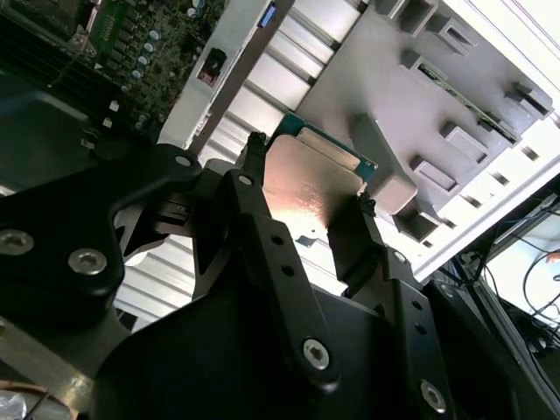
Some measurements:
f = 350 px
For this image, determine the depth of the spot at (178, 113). Roughly 20.2cm.
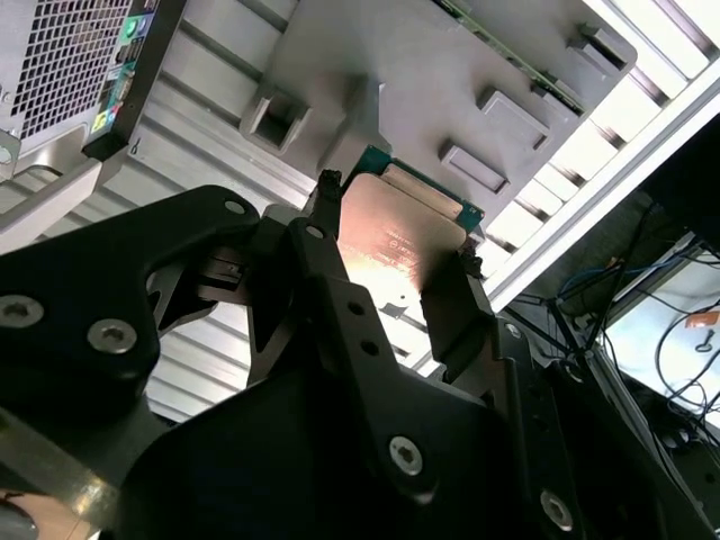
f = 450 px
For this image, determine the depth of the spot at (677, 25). Roughly 30.4cm.
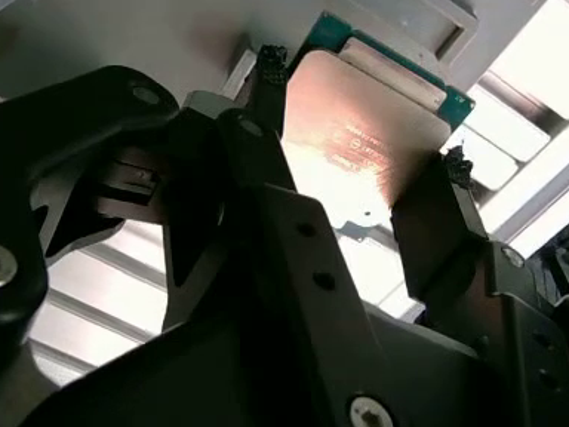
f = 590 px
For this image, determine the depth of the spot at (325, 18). Roughly 13.0cm.
